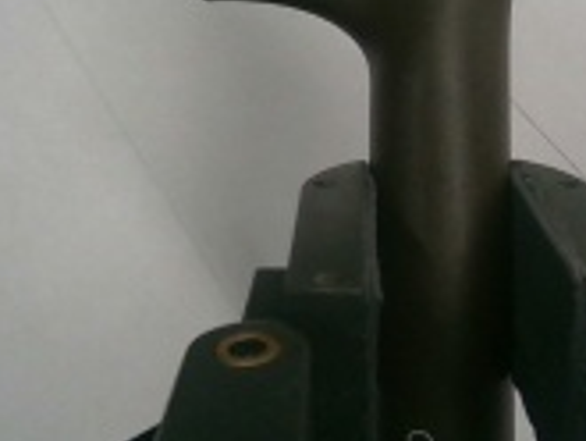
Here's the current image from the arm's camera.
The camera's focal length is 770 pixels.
[request] What's the camera's distance to the spot at pixel [534, 172] (centimetres)?
[reply] The camera is 9.3 centimetres from the spot at pixel [534, 172].
[request] Please tell me whether the spot at pixel [94, 55] or the spot at pixel [172, 293] is farther from the camera.
[reply] The spot at pixel [94, 55] is further away.
[request] Checking: how far is the spot at pixel [246, 204] from my camera right now (centimetres)?
[reply] I'd say 20.2 centimetres.
[request] How far does the spot at pixel [562, 215] lie from the point of view of this shot (centimetres)?
[reply] It's 8.3 centimetres away.
